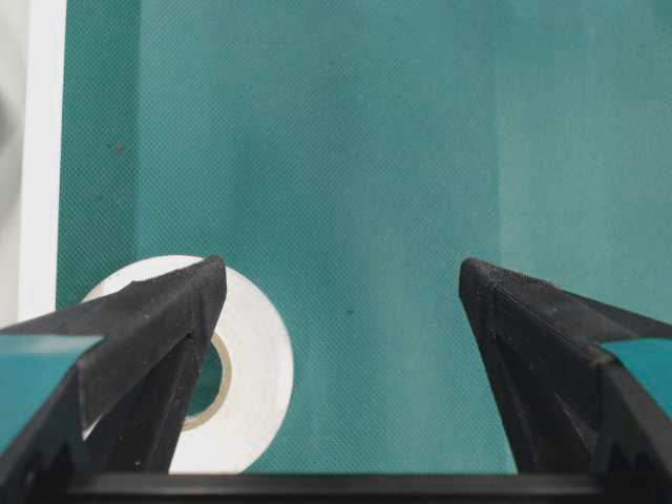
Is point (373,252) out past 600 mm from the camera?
no
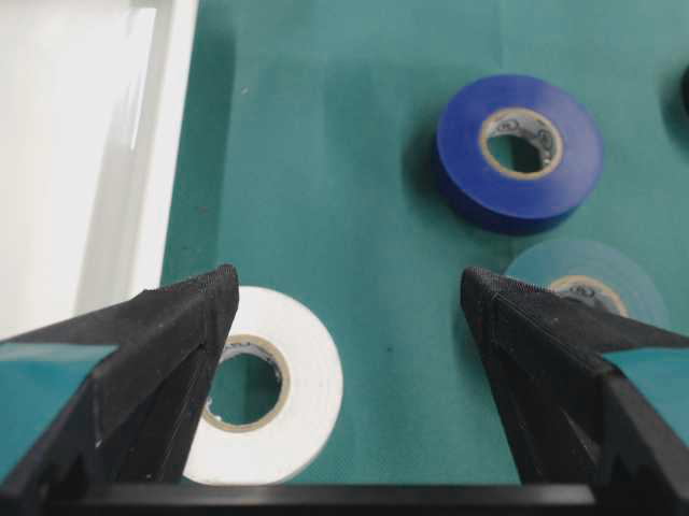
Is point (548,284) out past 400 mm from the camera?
no
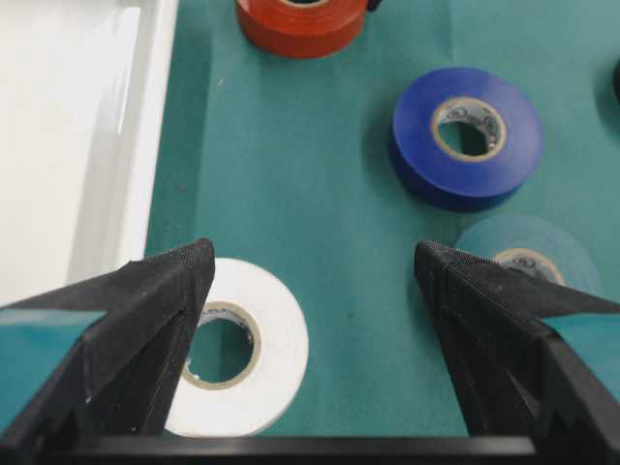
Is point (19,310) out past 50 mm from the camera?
yes
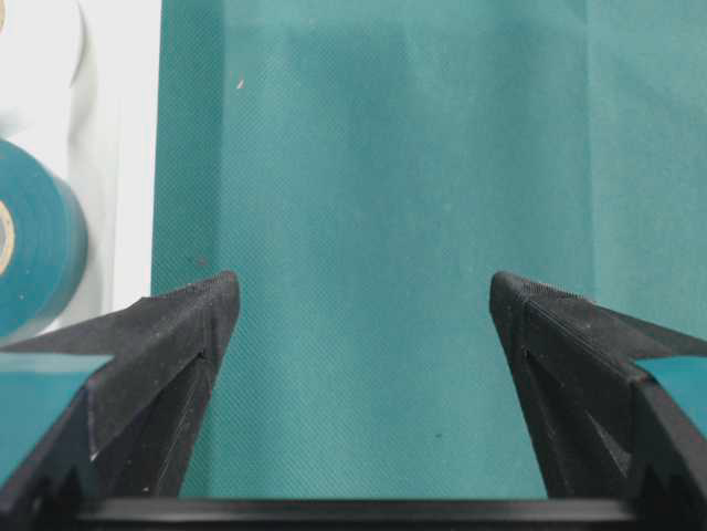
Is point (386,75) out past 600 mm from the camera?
no
